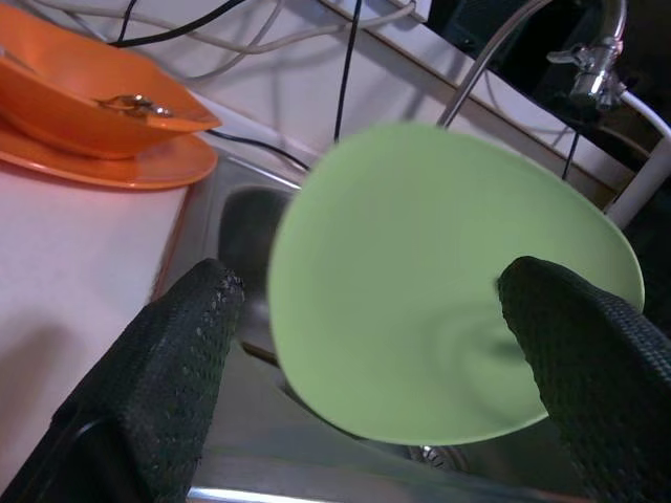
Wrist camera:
the point at 518,326 depth from viewpoint: 9.5 cm
sensor-to-point at 105,143 distance: 28.9 cm
measured depth of the point at 377,216: 20.1 cm
the point at 243,107-the point at 282,478 closer to camera: The point at 282,478
estimated depth of the point at 176,422: 6.5 cm
the point at 277,412 depth value: 18.6 cm
